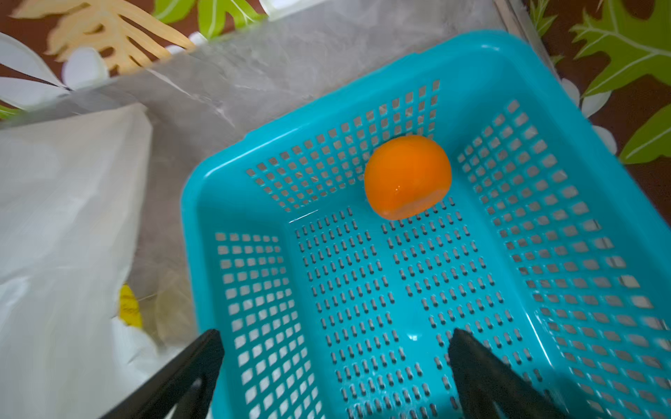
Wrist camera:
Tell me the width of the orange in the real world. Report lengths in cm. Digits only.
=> 7.2
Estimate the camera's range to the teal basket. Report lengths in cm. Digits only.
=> 23.6
